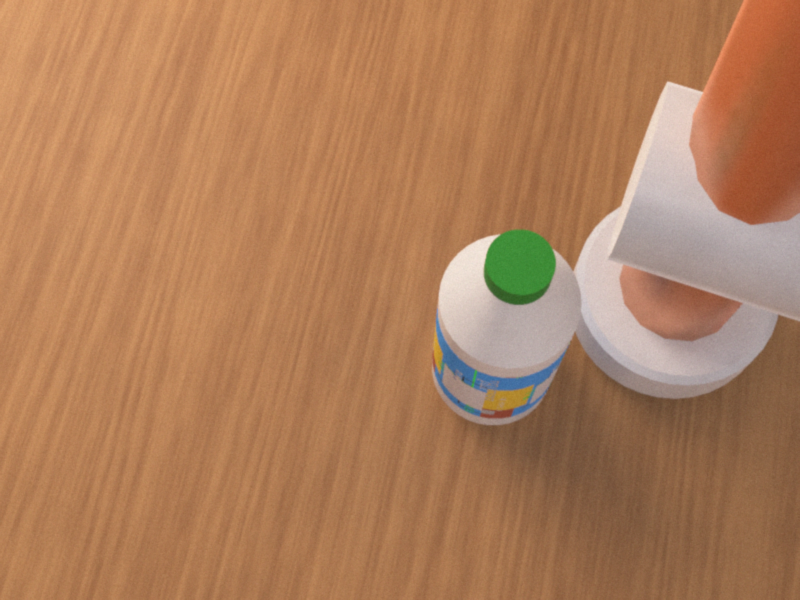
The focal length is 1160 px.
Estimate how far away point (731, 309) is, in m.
0.571
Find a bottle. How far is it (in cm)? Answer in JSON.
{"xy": [503, 326], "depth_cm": 51.1}
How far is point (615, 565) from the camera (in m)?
0.603
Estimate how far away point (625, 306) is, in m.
0.615
